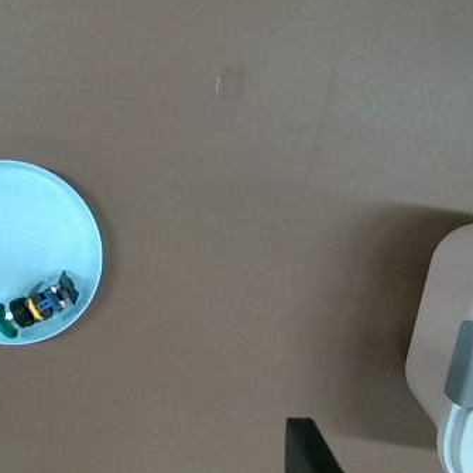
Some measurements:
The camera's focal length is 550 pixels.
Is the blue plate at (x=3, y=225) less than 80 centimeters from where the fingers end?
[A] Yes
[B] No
[A] Yes

